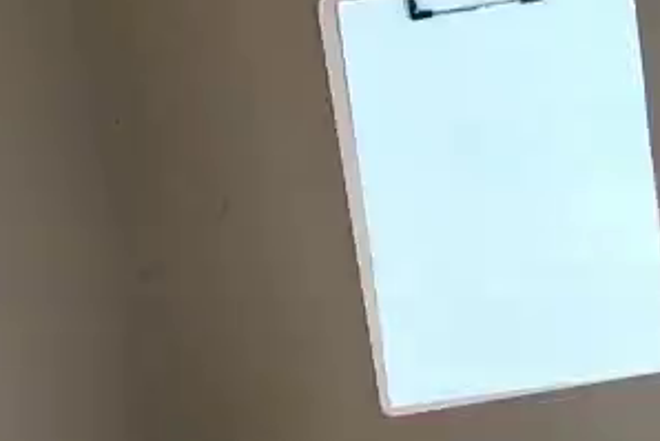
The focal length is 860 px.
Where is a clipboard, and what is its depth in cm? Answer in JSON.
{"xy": [486, 83], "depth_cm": 61.7}
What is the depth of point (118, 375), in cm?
62.7
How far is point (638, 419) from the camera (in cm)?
63.0
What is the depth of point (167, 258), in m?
0.624
